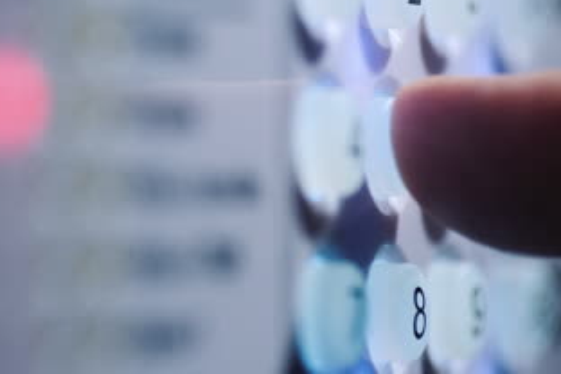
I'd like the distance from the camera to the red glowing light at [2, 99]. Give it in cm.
Estimated at 11.7 centimeters.
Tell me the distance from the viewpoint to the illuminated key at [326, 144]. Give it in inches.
It's about 5.5 inches away.
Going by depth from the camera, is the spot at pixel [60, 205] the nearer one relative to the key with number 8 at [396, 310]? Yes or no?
Yes
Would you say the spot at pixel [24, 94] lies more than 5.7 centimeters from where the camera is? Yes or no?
Yes
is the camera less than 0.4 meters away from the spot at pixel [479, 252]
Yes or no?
Yes
